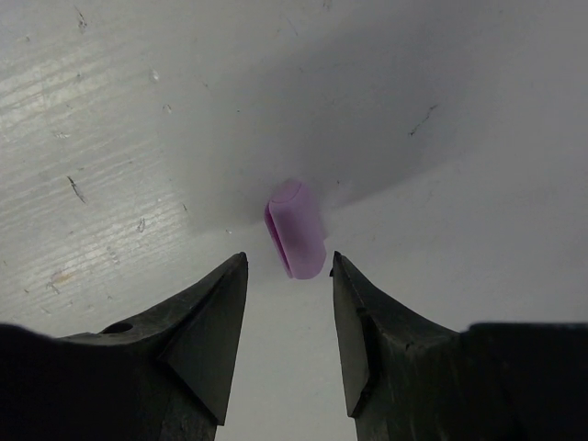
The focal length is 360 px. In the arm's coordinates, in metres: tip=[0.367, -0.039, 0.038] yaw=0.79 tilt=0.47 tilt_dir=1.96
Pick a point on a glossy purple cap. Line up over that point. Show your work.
Glossy purple cap: pixel (292, 216)
Going straight down, the gripper lands at: (284, 250)
Error right in the picture ≈ 0.004 m
Error up in the picture ≈ 0.016 m
Picture right, in the arm's axes = (cos(yaw), sin(yaw)) = (cos(0.79), sin(0.79)) = (0.704, 0.710)
Picture up, in the arm's axes = (-sin(yaw), cos(yaw)) = (-0.710, 0.704)
Move = error right × picture right + error up × picture up = 0.004 × (0.704, 0.710) + 0.016 × (-0.710, 0.704) = (-0.009, 0.014) m
Goal = tip + move = (0.367, -0.039) + (-0.009, 0.014) = (0.358, -0.025) m
Length of the move = √((-0.009)² + 0.014²) = 0.017 m
Already lined up (within 0.02 m)? 0.017 < 0.02, so yes
